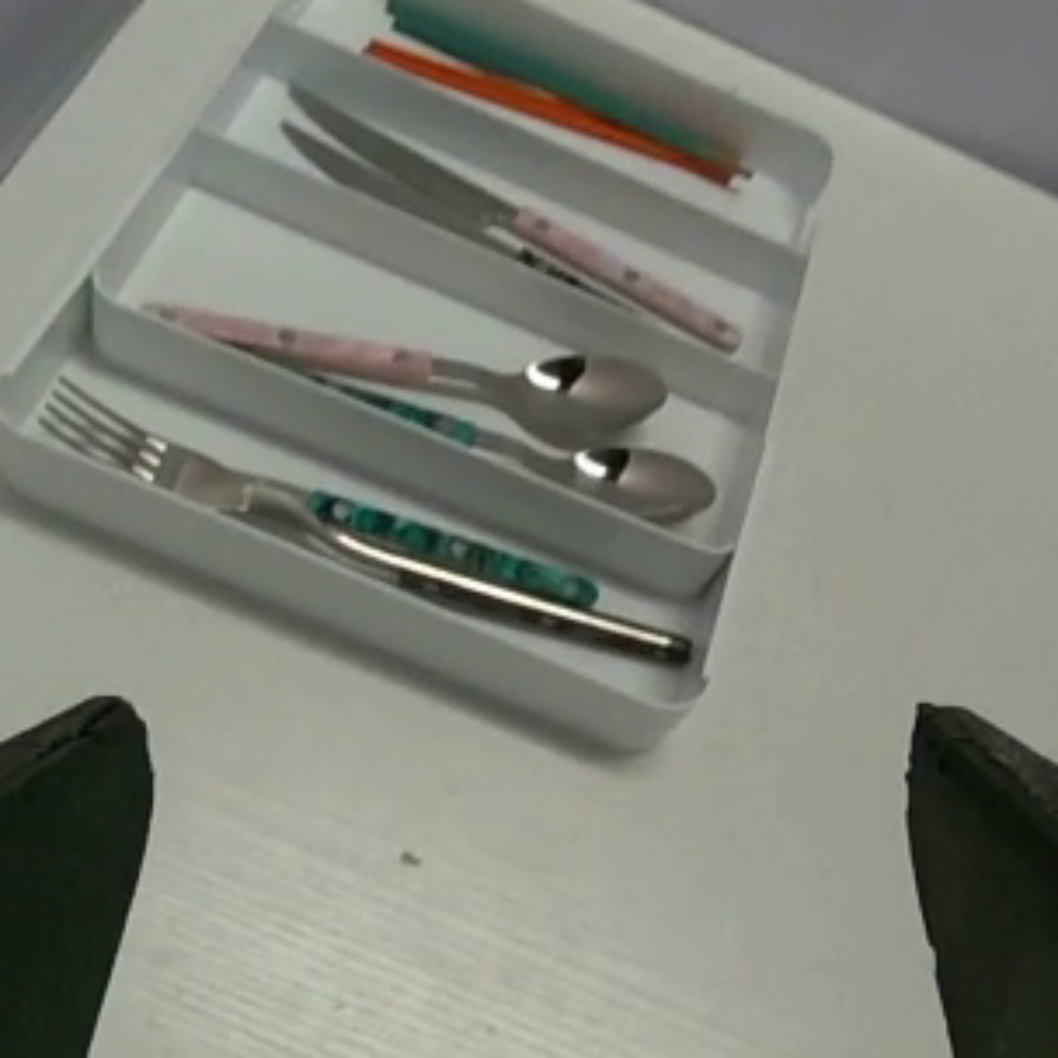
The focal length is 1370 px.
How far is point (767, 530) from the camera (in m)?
0.584
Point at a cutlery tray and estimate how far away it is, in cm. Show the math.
Pixel: (238, 231)
Edge pixels: (145, 191), (761, 459)
Size in pixels = sqrt((761 - 145)^2 + (459 - 191)^2) = 672 px
Physical size ≈ 27.3 cm
Depth = focal length * physical size / size in pixels = 1370 * 27.3 / 672 = 55.7 cm
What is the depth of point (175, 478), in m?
0.499
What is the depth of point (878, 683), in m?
0.563
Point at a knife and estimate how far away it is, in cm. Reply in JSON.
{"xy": [471, 200], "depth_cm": 61.5}
